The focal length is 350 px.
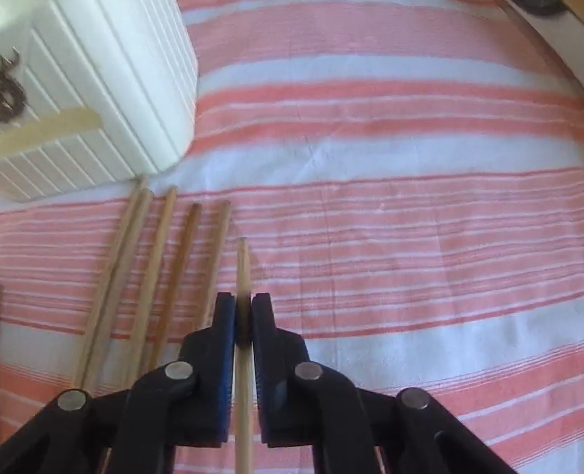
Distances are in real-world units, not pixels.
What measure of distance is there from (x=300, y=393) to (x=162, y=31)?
182 millimetres

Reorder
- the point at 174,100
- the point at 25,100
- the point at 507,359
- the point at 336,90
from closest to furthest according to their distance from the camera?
the point at 25,100
the point at 507,359
the point at 174,100
the point at 336,90

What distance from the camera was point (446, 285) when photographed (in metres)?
0.159

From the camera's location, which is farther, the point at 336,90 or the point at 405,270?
the point at 336,90

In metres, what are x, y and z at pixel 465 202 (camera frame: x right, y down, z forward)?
(0.098, -0.017, 0.176)

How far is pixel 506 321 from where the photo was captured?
14.8 cm

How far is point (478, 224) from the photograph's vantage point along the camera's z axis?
17.0 cm

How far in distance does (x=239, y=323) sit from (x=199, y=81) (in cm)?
18.6

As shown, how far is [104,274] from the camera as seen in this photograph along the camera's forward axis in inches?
6.68

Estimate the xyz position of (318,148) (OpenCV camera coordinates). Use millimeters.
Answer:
(16, -51, 196)

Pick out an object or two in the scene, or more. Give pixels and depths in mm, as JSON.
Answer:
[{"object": "striped cloth", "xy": [416, 215], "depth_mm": 175}]

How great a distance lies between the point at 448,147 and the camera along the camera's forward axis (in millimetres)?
192

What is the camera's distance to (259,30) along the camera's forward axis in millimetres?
249

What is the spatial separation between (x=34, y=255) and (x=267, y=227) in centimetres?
15.1

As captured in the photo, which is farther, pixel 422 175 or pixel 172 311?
pixel 422 175

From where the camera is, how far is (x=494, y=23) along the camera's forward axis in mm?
253

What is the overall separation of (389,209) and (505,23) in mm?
274

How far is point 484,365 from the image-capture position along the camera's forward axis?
0.141 meters
